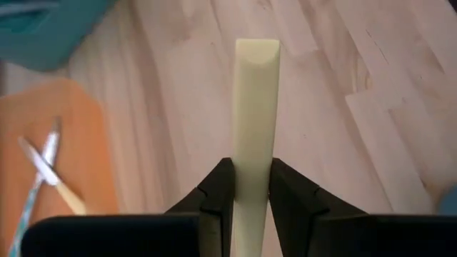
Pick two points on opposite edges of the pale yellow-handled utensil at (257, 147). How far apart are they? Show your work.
Actual size ≈ 1.7 cm
Opposite edges: (234, 147), (273, 148)
Size in pixels = sqrt((273 - 234)^2 + (148 - 147)^2) = 39 px
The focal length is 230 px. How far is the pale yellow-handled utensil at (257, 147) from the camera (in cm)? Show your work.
Distance from the camera = focal length * actual size / size in pixels = 230 * 1.7 / 39 = 10.0 cm
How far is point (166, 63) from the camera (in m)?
0.365
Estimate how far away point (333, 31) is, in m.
0.347
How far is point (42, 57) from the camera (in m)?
0.353
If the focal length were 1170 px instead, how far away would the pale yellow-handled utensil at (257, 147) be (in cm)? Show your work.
Distance from the camera = focal length * actual size / size in pixels = 1170 * 1.7 / 39 = 51.0 cm
